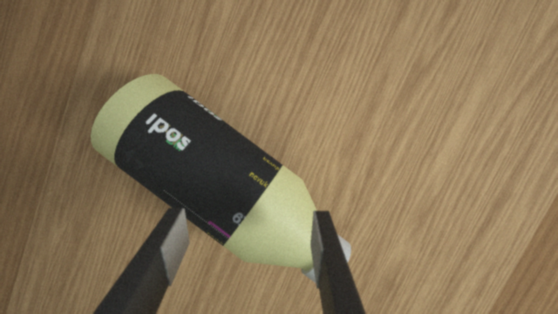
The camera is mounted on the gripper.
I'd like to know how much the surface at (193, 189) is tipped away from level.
Around 6°

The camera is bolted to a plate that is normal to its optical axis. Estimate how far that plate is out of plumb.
Around 82°

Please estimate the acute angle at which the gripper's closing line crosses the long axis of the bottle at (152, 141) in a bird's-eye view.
Around 35°

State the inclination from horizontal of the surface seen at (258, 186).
Around 36°

